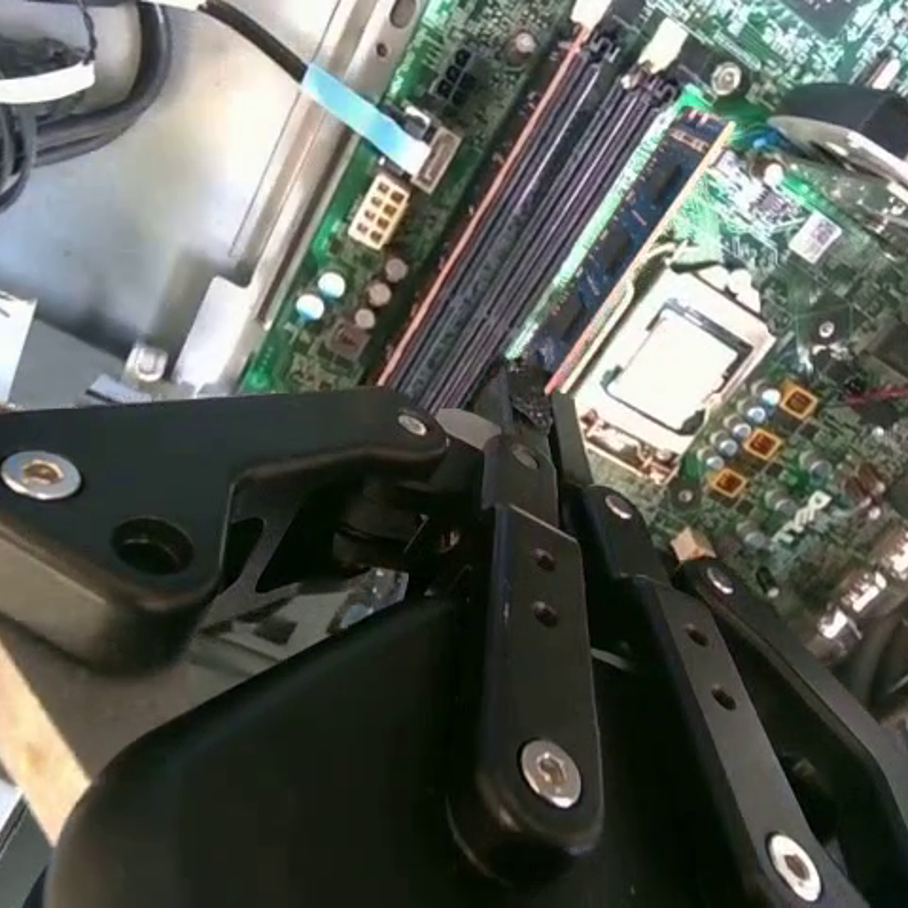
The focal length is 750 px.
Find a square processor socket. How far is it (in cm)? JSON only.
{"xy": [685, 345], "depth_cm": 24.0}
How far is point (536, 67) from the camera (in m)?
0.20
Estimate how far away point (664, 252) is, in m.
0.23
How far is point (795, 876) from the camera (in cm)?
6.3
